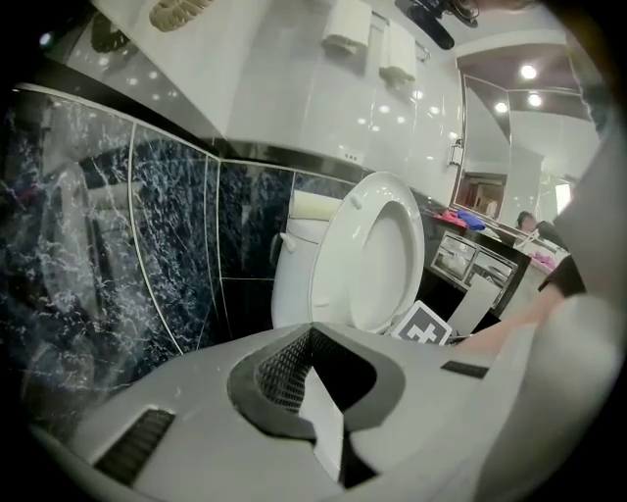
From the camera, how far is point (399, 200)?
1.009 feet

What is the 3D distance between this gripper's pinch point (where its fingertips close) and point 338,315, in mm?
217

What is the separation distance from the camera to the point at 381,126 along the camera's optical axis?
0.428 m

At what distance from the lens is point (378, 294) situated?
0.384 metres

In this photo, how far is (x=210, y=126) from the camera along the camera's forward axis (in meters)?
0.214

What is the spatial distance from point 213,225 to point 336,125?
1.629 ft

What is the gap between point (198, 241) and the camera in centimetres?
28.9

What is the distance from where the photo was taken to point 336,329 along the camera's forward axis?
95 mm

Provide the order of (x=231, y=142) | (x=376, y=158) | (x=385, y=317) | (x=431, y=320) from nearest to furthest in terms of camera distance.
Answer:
1. (x=431, y=320)
2. (x=231, y=142)
3. (x=385, y=317)
4. (x=376, y=158)

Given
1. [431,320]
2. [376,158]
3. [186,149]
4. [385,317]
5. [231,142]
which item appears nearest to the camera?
[431,320]

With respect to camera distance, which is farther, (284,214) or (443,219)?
(443,219)

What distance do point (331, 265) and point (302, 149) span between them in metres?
0.366

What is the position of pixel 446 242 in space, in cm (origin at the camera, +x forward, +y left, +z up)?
(47.4, -54.8, 2.4)

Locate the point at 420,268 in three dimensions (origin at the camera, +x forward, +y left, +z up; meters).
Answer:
(0.369, -0.319, -0.057)

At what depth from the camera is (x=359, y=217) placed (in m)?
0.283

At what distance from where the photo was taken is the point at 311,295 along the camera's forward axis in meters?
0.284

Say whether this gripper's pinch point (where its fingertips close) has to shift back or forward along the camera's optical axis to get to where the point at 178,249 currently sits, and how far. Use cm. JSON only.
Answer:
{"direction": "forward", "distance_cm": 9.3}

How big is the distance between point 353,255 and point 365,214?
0.088 meters

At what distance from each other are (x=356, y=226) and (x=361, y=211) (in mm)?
34

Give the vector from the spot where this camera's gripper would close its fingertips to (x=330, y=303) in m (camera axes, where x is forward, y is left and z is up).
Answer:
(0.182, -0.033, -0.060)

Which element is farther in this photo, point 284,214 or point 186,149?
point 284,214

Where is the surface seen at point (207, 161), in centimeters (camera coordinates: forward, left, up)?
(26.8, 23.6, 20.0)

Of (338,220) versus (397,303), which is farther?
(397,303)

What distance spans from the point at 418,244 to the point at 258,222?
0.486 meters

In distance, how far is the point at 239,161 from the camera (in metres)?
0.371

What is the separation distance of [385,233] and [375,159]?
0.324 meters

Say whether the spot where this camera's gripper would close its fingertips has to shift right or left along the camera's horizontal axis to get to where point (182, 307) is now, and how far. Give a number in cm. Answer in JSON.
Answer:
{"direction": "left", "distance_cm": 24.1}
